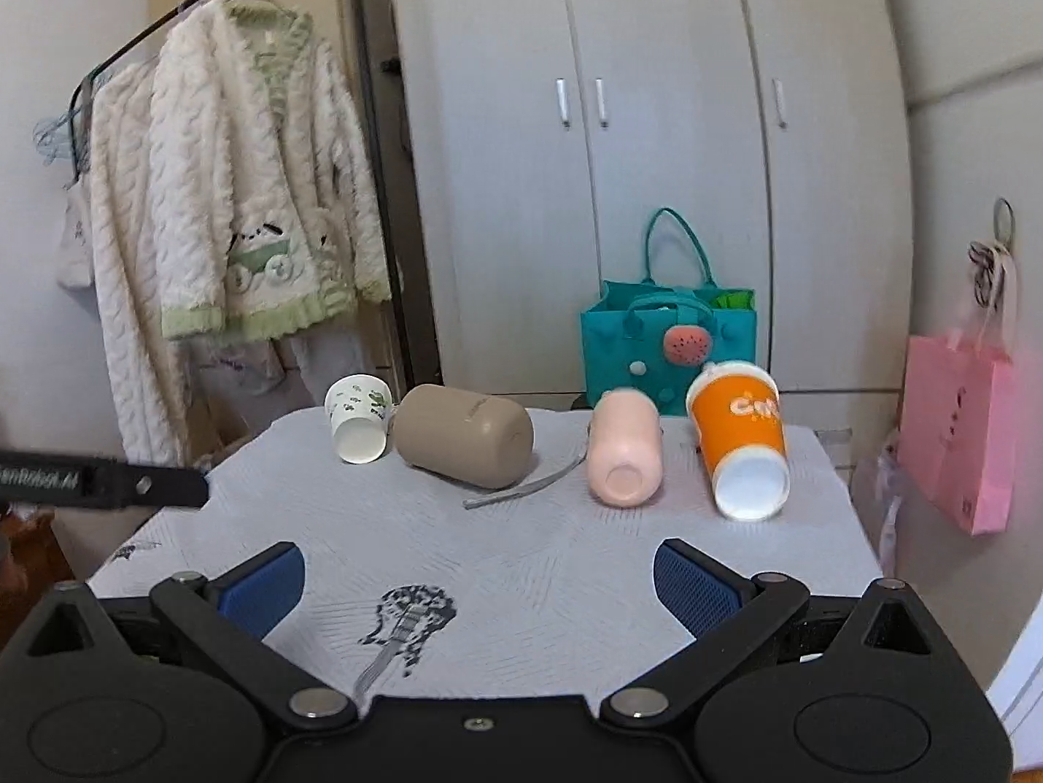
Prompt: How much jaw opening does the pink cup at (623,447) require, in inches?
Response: My estimate is 2.3 inches.

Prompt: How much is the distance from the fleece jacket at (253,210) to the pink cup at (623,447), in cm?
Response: Looks like 71.6 centimeters.

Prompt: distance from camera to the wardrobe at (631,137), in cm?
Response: It's roughly 90.0 centimeters from the lens.

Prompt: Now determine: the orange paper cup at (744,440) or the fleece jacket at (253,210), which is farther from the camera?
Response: The fleece jacket, it's more distant.

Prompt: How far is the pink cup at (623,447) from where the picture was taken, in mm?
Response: 393 millimeters.

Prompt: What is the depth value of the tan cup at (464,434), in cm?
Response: It's roughly 43.3 centimeters from the lens.

